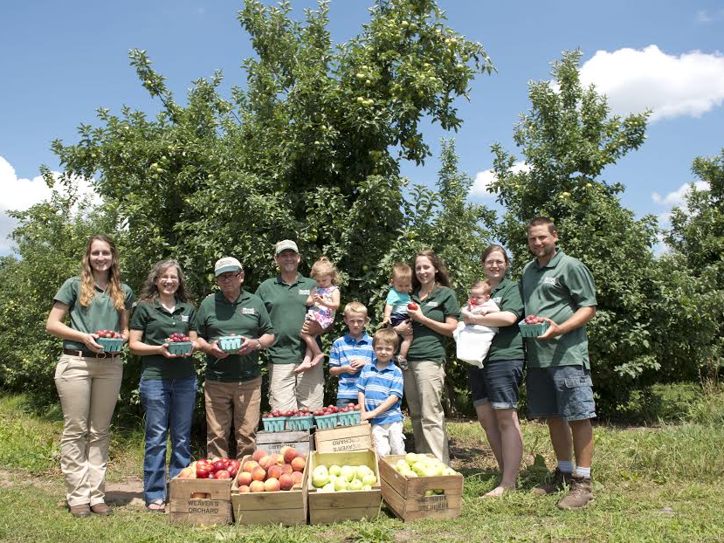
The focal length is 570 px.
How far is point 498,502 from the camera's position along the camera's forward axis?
5.03 metres

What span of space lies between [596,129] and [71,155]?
31.7 feet

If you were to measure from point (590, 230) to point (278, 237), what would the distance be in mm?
6571

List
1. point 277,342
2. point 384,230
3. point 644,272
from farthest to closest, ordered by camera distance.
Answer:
point 644,272 → point 384,230 → point 277,342

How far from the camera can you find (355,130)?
23.6ft

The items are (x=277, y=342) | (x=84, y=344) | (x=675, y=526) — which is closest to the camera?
(x=675, y=526)

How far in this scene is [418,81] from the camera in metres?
6.72

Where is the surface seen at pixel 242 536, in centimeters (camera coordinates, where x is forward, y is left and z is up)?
(409, 85, -189)

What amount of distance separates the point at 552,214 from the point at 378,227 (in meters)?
6.00

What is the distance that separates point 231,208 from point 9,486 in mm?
4056

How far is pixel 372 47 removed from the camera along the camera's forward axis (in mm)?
7090

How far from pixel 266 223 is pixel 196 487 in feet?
10.3

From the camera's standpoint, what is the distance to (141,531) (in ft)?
14.5

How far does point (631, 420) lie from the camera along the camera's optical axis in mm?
11912

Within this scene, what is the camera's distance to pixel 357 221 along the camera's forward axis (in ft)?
22.2

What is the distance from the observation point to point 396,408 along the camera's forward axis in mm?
5826

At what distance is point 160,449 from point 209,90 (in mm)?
6045

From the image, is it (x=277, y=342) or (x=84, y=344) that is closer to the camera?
(x=84, y=344)

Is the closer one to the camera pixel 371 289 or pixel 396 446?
pixel 396 446

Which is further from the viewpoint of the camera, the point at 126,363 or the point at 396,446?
the point at 126,363

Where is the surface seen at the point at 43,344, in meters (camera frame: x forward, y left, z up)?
(10.92, 6.08, -1.39)

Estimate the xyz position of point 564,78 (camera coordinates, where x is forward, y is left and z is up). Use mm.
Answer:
(11844, -4175, 3987)

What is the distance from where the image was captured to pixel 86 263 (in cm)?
514
